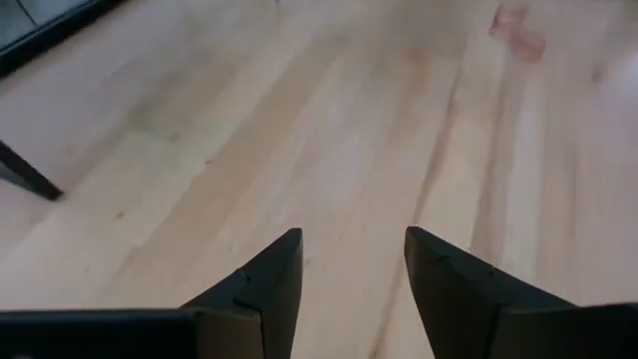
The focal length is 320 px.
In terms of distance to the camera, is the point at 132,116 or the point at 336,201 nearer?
the point at 336,201

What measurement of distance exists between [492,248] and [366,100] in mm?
194

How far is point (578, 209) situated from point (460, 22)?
0.29m

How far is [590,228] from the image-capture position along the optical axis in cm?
26.3

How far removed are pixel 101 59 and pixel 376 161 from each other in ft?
1.23

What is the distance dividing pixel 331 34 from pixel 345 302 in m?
0.34

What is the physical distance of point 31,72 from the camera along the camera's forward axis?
0.40 m

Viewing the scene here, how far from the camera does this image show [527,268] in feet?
0.81

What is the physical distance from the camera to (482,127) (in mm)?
327

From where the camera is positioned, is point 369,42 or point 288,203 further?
point 369,42

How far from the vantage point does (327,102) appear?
0.35m

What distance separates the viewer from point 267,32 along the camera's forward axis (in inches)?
16.97

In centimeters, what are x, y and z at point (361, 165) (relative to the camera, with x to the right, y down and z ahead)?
(3.8, -1.7, 30.5)

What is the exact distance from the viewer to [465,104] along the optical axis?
0.35 m

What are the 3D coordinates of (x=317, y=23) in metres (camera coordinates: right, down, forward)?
(-0.006, -0.219, 0.442)

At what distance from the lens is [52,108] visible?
0.36m

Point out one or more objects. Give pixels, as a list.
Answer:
- blurred red band [516,28]

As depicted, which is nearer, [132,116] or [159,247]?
[159,247]
